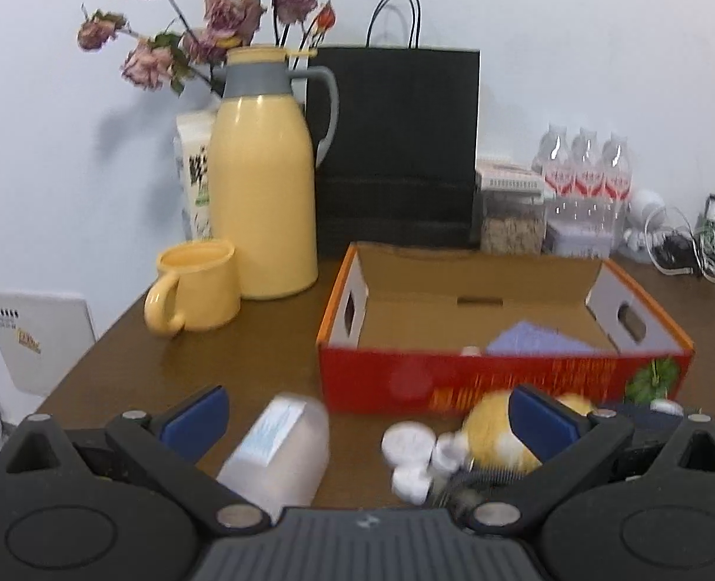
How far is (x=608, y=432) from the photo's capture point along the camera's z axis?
0.08 m

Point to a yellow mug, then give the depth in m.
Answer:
(196, 286), 0.459 m

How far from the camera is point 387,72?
577mm

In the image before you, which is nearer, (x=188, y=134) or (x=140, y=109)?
(x=188, y=134)

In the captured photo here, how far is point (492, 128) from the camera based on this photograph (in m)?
0.70

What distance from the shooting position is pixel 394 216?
0.66 m

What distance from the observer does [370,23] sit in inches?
24.87

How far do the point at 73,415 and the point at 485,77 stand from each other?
750mm

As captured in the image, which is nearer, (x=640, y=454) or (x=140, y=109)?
(x=640, y=454)

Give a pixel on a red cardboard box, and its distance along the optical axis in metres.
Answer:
(495,382), 0.324 metres

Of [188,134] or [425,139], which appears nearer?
[188,134]

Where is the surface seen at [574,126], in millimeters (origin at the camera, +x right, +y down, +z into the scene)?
(386, -291, 680)

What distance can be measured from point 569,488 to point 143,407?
0.38 metres

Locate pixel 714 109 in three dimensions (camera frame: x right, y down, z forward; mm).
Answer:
(732, -368, 621)

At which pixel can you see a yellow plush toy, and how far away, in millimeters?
[496, 434], 270 millimeters

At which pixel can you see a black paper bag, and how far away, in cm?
[396, 145], 61.7 cm

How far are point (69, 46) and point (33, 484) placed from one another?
95.5 centimetres

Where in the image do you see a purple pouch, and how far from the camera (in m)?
[541,340], 0.439 m

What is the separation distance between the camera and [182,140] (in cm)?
55.5

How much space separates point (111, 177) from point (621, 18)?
1028 millimetres

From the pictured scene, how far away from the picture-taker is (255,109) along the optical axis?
0.48 metres

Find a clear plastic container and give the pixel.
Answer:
(279,452)

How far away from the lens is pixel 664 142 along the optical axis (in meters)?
0.67
